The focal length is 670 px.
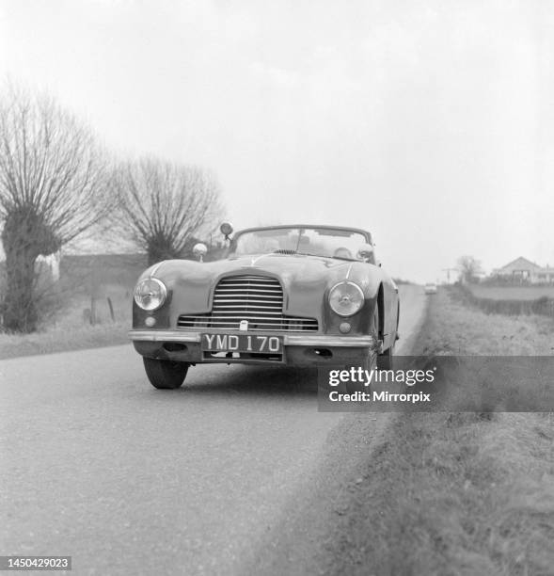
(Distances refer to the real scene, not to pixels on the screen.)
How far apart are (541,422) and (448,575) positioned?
2777 millimetres

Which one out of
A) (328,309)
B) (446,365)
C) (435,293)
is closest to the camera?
(328,309)

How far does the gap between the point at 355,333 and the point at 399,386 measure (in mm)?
1412

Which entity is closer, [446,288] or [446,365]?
[446,365]

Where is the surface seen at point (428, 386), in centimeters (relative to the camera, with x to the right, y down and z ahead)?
(131, 85, 578)

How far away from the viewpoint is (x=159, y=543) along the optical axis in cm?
231

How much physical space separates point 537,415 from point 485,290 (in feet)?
114

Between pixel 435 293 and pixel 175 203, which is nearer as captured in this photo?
pixel 175 203

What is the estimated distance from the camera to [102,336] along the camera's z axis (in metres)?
13.4

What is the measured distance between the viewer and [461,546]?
82.7 inches

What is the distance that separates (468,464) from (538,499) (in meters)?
0.48

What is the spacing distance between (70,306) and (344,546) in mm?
20301

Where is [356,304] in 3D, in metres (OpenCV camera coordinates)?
(0.61, 0.13, 5.12)

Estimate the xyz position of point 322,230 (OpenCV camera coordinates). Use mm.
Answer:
(483, -619, 7156)

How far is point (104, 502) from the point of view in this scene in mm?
2713

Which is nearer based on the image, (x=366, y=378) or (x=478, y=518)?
(x=478, y=518)

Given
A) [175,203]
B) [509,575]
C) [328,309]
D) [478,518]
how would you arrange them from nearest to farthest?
[509,575] < [478,518] < [328,309] < [175,203]

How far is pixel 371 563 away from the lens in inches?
80.6

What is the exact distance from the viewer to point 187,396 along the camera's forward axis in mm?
5355

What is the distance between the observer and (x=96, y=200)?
20250 millimetres

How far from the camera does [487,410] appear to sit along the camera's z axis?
4.44 m

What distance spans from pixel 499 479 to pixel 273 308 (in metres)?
2.68

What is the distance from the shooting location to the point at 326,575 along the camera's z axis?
2.07 meters
